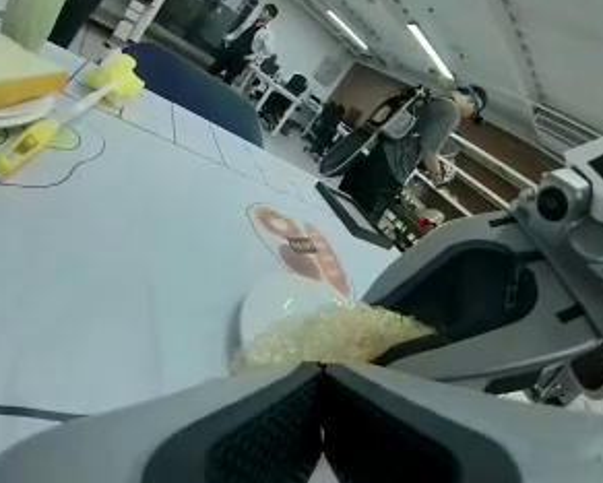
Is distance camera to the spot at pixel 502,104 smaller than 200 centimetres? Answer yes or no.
no
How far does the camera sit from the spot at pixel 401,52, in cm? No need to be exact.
422 centimetres
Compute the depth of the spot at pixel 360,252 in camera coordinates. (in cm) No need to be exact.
45 centimetres
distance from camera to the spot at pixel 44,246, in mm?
139 millimetres
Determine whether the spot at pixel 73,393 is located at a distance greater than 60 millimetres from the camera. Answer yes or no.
yes
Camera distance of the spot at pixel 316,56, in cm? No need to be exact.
432 centimetres
